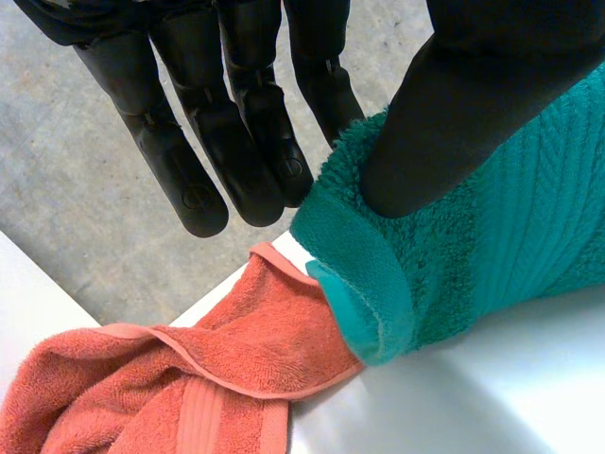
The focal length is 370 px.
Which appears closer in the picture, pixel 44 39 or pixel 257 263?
pixel 257 263

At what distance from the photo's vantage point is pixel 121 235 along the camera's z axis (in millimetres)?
586

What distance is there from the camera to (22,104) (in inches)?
20.56

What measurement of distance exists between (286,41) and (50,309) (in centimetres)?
55.2

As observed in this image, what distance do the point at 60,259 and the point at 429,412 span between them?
57.7cm

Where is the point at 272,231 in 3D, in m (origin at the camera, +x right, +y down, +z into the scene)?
(-0.053, 0.002, 0.642)

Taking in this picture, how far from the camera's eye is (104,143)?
1.826 ft

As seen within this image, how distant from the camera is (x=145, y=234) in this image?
0.595 metres

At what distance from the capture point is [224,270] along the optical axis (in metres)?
0.636

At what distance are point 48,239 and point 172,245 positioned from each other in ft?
0.593

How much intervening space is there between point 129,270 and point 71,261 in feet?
0.284

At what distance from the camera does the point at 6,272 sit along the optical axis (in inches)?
21.02

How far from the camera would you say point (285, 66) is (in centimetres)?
60.2

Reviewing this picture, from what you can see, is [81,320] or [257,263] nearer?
[257,263]

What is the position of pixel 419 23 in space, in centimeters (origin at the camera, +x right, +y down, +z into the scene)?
(20.2, -36.1, 64.2)

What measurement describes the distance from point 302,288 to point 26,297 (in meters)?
0.449

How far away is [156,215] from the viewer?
59.4 centimetres

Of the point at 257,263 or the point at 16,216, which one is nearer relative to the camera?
the point at 257,263

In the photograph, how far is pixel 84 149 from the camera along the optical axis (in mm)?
552

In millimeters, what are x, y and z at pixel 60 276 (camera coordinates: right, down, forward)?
(-381, 73, 576)
